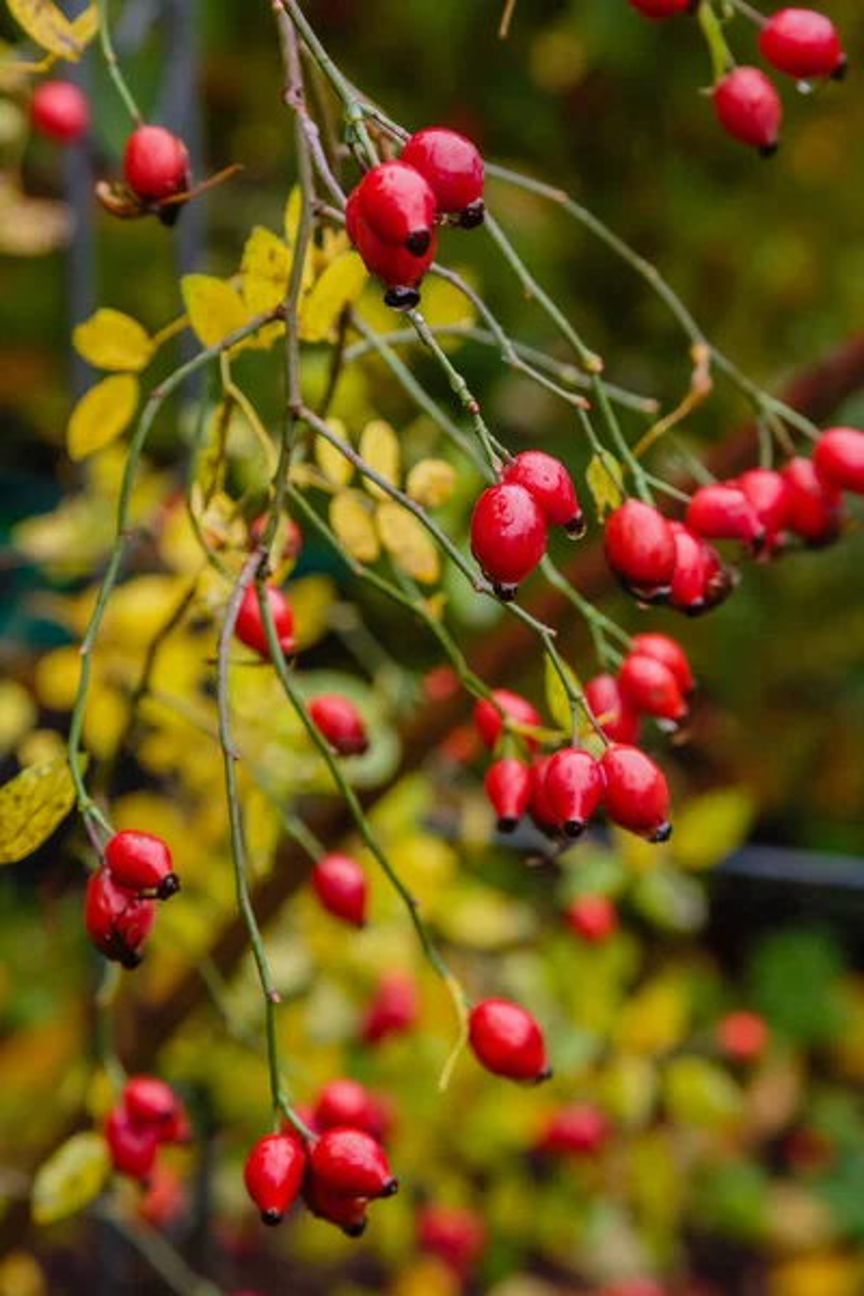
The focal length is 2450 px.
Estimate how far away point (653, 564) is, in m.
0.45
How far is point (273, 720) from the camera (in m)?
0.67
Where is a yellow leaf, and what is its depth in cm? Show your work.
Position in the image: (70, 1178)
Edge pixels: (37, 1223), (102, 1139)
Span in pixels = √((102 - 37)² + (1223 - 1139)²) = 106 px
True span ≈ 2.5 cm
Distance from the camera = focal length · true span / span in pixels = 2450 · 2.5 / 106 = 57.8 cm
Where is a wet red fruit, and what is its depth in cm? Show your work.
Position in the image: (508, 536)
Edge pixels: (506, 482), (508, 599)
Span in pixels = √((508 - 506)² + (599 - 482)²) = 117 px
True span ≈ 1.9 cm
Distance from the camera = focal length · true span / span in pixels = 2450 · 1.9 / 117 = 39.8 cm
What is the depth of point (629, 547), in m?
0.45
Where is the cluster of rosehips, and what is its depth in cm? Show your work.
Position in the image: (415, 208)
Edge pixels: (376, 277), (456, 132)
Span in pixels = √((456 - 376)² + (277 - 132)²) = 166 px
True span ≈ 2.6 cm
Distance from the camera = focal length · true span / span in pixels = 2450 · 2.6 / 166 = 38.4 cm
